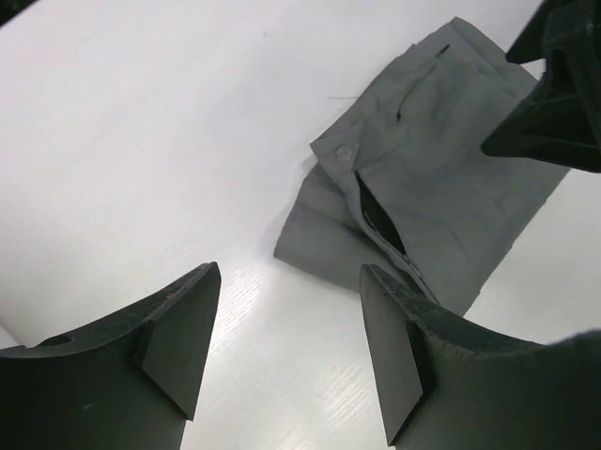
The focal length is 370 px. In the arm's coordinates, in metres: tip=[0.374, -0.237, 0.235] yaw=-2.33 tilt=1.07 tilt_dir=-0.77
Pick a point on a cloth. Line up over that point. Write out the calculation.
Cloth: pixel (439, 210)
Spot straight below the gripper: (292, 284)
Offset right in the image ≈ 0.141 m
Offset up in the image ≈ 0.069 m
Image right, in the arm's axes = (cos(yaw), sin(yaw)) = (cos(-2.33), sin(-2.33)) = (-0.688, -0.725)
Image up, in the arm's axes = (-sin(yaw), cos(yaw)) = (0.725, -0.688)
Move = offset right × image right + offset up × image up = 0.141 × (-0.688, -0.725) + 0.069 × (0.725, -0.688) = (-0.047, -0.150) m
Goal = tip + move = (0.374, -0.237) + (-0.047, -0.150) = (0.327, -0.387) m
Length of the move = √((-0.047)² + (-0.150)²) = 0.157 m
Lined up before moving (within 0.02 m)? 0.157 ≥ 0.02, so no
